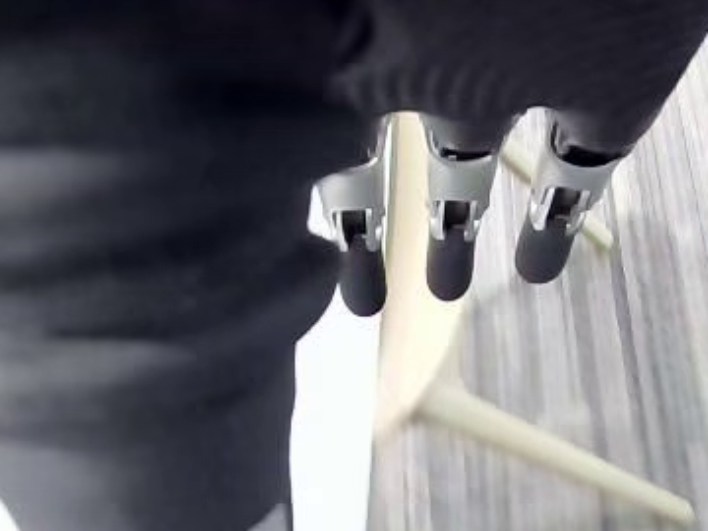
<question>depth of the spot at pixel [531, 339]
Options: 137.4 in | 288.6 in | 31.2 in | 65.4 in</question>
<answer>31.2 in</answer>
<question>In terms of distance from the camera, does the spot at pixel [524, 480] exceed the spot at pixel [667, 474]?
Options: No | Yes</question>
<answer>Yes</answer>
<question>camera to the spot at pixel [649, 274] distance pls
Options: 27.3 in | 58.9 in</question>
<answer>27.3 in</answer>
